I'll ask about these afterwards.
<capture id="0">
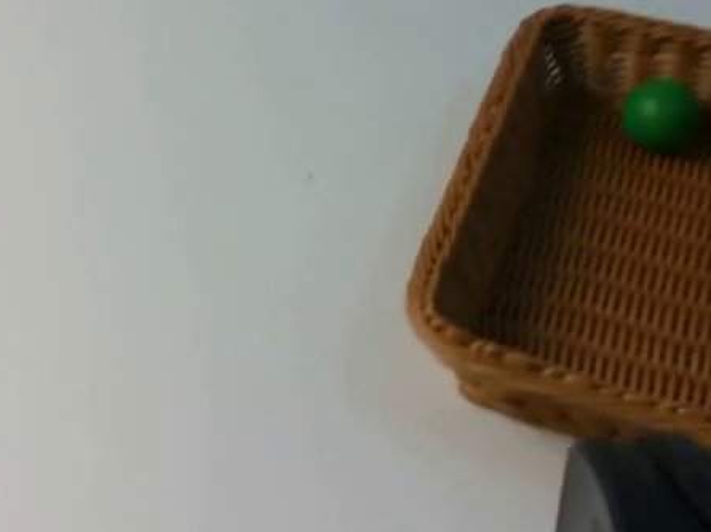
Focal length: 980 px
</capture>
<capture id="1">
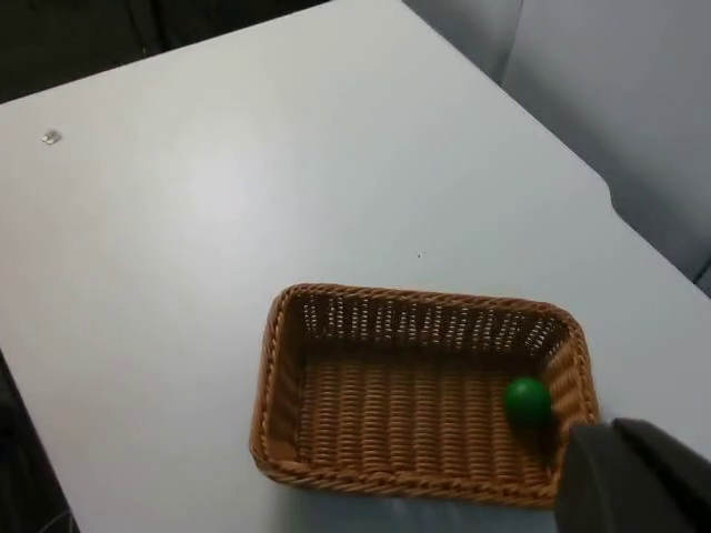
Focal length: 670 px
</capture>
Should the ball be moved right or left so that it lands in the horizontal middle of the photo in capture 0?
left
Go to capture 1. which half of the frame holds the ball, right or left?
right
